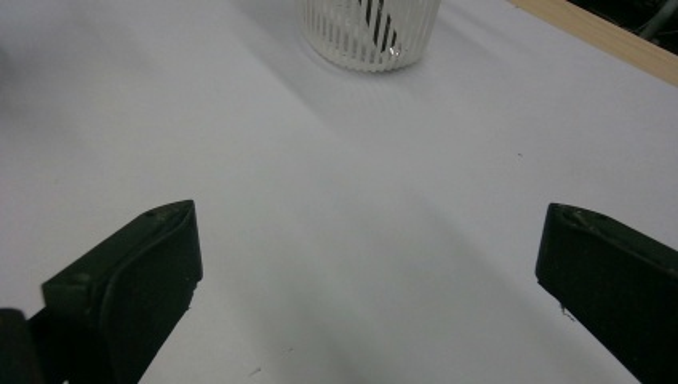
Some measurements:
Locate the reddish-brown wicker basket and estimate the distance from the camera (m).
I don't see the reddish-brown wicker basket anywhere in the frame.

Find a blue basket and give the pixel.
I'd need a view that shows the blue basket, and this one doesn't.

Which one is farther, camera-wise: the spot at <299, 282> or the spot at <221, 52>? Answer in a sentence.
The spot at <221, 52> is the farther one.

How far is the basket @ <368, 31> from the spot at <632, 306>? Answer in a sentence.
The distance is about 0.233 m.

